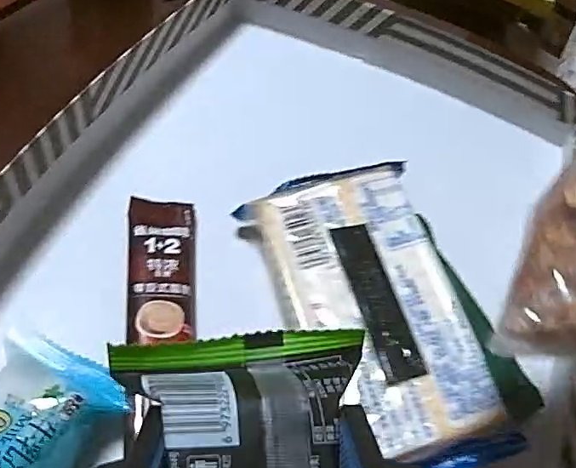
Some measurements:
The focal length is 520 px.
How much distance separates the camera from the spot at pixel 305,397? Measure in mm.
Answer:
110 mm
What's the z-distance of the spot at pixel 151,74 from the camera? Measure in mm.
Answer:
241 mm
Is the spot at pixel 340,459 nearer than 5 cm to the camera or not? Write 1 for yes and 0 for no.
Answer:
0
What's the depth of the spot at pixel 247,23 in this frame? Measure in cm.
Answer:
30.5 cm
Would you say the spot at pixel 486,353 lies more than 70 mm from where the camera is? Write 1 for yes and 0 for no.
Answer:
1
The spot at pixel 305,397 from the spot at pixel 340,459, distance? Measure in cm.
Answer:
1.6 cm
